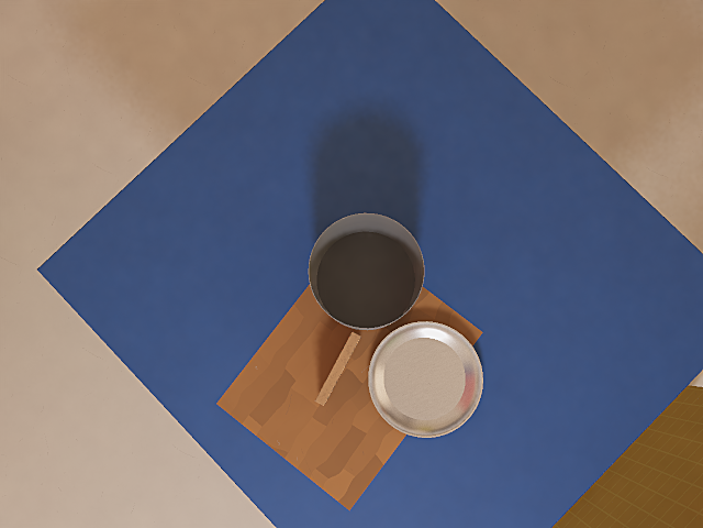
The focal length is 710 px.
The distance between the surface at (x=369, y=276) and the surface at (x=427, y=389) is 19.8 cm.
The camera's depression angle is 83°.
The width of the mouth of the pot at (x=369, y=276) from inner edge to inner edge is 15.9 cm.
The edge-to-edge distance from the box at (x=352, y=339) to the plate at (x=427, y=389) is 2.9 cm.
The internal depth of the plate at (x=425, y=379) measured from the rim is 1.9 cm.
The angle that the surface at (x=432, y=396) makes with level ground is 0°.
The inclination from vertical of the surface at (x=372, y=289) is 90°.
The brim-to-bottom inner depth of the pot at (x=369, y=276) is 13.9 cm.
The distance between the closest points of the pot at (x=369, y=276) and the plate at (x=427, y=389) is 1.1 cm.
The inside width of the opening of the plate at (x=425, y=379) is 17.1 cm.
